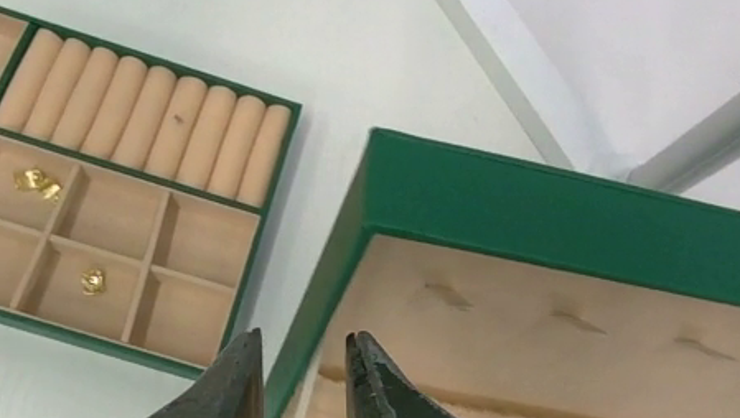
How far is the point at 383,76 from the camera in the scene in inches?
17.04

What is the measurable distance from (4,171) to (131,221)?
0.07 meters

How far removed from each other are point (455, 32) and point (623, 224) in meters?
0.31

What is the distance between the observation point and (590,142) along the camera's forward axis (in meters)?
0.43

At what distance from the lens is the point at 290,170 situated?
1.293 feet

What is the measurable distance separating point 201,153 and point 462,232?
235mm

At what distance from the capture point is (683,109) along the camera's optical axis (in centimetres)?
48.3

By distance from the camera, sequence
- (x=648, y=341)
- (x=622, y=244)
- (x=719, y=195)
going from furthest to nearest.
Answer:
1. (x=719, y=195)
2. (x=648, y=341)
3. (x=622, y=244)

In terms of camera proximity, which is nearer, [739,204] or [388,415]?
[388,415]

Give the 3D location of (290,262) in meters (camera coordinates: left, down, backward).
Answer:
(0.042, 0.029, -0.375)

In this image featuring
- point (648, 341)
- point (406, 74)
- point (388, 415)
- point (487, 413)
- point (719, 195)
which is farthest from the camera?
point (719, 195)

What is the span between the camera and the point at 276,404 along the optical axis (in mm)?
242

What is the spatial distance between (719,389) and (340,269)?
143mm

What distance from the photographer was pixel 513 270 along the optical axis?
0.587 ft

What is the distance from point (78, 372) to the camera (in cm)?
32.6

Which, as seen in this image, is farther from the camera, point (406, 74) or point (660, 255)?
point (406, 74)

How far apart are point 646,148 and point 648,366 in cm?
26.6

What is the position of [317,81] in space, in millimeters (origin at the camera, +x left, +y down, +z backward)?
(32, -73, -420)

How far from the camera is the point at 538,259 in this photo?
16.0 centimetres

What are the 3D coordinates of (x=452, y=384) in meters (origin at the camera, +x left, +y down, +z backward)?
(-0.028, 0.060, -0.242)

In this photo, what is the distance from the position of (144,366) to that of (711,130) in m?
0.28

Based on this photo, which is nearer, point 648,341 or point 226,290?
point 648,341

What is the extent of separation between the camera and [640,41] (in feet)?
1.63
